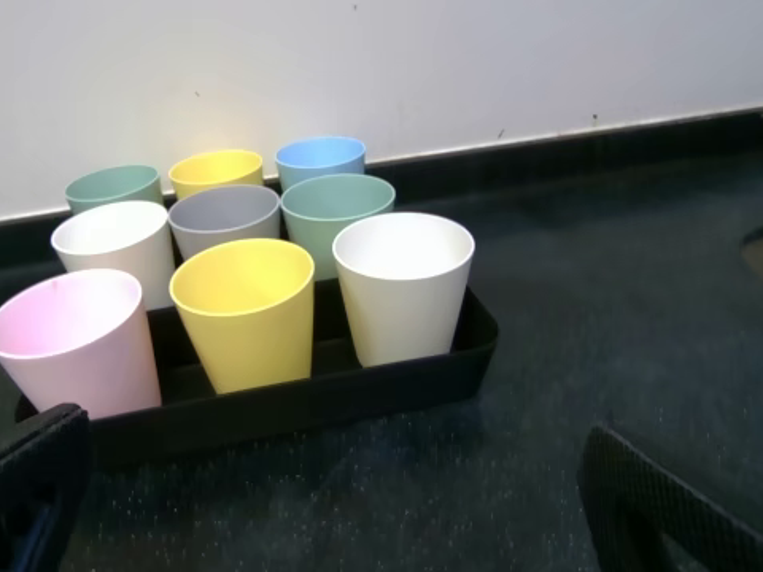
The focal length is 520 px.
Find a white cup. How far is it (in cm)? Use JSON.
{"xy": [402, 251], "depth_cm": 32.8}
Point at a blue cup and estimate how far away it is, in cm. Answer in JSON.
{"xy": [331, 150], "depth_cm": 44.0}
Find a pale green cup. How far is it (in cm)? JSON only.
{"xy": [331, 199], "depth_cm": 39.6}
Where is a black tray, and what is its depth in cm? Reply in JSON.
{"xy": [201, 420], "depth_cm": 27.6}
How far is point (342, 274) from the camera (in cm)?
28.9
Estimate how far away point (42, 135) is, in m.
0.472
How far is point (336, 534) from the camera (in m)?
0.244
